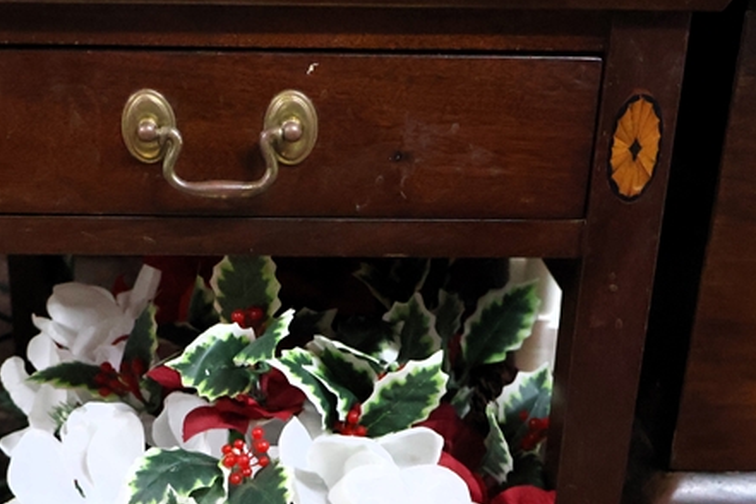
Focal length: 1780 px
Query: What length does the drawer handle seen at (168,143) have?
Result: 109 mm
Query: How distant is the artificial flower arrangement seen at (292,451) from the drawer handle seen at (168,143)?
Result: 223 mm
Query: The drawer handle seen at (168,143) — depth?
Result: 1005 mm
